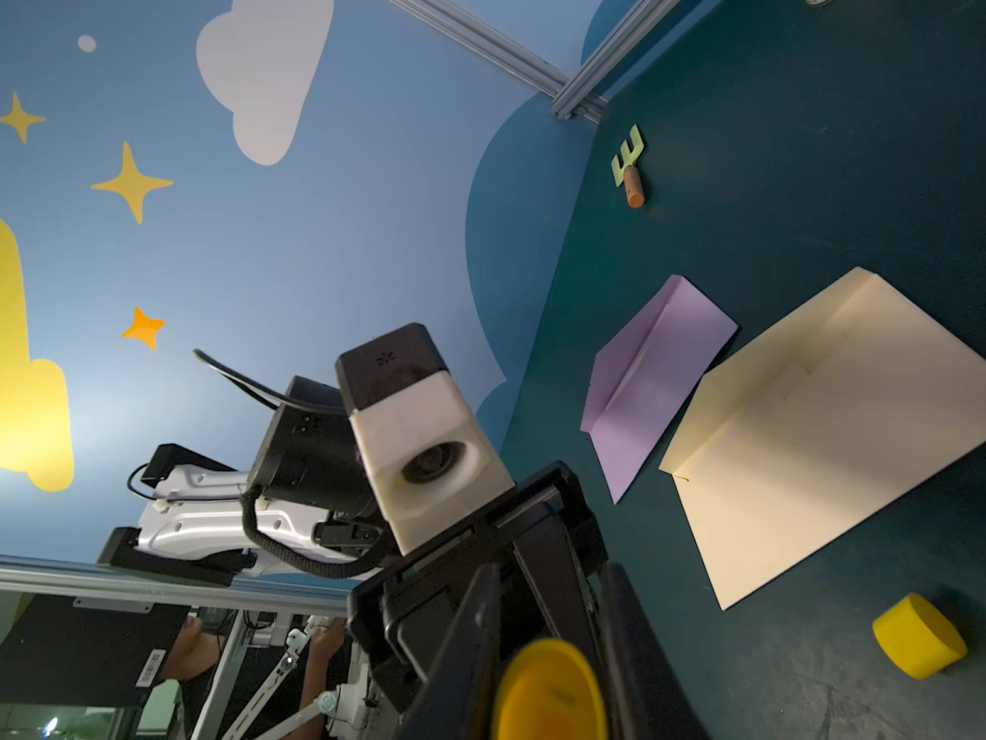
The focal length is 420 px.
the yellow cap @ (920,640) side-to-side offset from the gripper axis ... 17 cm to the right
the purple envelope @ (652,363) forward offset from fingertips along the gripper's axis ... 35 cm
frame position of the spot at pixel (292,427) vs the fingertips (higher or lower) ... higher
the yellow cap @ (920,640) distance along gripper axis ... 6 cm
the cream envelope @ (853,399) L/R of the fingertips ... right
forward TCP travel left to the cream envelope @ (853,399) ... 17 cm
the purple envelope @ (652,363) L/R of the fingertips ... right
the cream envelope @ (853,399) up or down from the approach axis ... down
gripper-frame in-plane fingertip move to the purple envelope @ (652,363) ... 12 cm to the right; 13 cm down
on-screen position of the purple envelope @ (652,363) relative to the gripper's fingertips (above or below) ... above
